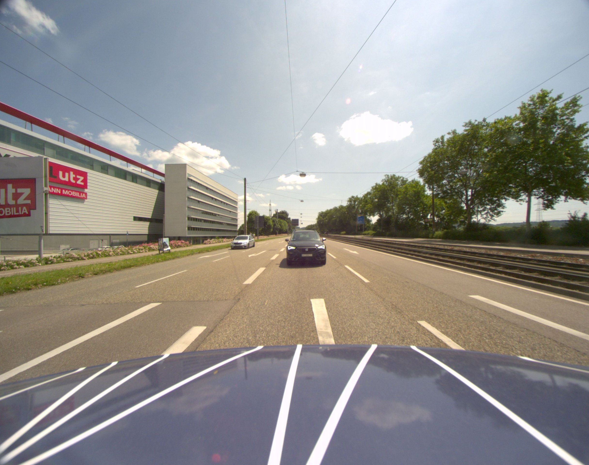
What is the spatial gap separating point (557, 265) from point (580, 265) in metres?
0.79

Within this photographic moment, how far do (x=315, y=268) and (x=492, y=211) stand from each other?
38.3 m

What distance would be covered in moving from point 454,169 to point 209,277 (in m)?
39.7

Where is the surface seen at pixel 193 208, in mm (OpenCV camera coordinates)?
(-36052, -8531, 80678)

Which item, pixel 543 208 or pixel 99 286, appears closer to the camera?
pixel 99 286

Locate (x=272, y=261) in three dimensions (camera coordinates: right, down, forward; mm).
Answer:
(-1254, 1667, 12594)

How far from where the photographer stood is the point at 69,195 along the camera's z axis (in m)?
54.6

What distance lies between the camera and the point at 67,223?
54428 millimetres

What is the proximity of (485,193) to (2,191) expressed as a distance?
45593 millimetres

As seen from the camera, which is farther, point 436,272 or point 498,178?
point 498,178

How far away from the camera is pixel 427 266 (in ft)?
29.8

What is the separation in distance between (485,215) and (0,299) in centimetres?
4811

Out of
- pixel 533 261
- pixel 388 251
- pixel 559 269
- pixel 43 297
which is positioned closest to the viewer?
pixel 43 297

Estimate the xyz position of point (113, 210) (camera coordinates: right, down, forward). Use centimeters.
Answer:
(-5356, -652, 6717)

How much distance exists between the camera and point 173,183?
7654 centimetres

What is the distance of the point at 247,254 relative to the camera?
1741 centimetres

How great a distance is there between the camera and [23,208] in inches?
491

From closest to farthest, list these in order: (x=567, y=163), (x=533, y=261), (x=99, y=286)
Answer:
(x=99, y=286), (x=533, y=261), (x=567, y=163)

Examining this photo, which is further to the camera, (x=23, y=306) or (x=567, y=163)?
(x=567, y=163)

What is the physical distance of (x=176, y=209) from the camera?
7645 cm

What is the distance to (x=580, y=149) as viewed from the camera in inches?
885

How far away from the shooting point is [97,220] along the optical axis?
6194 centimetres

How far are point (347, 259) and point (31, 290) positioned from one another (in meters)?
12.4
